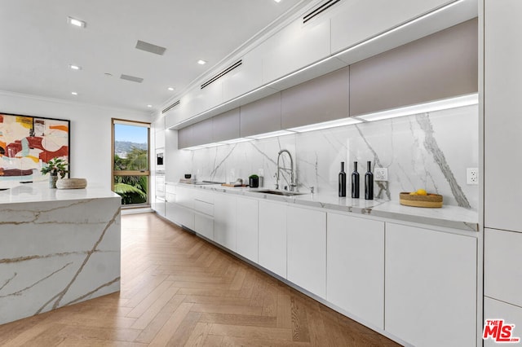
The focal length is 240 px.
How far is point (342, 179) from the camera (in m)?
2.15
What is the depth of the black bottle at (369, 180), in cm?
197.5
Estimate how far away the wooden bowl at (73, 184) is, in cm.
282.0
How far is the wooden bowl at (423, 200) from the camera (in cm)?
153.8
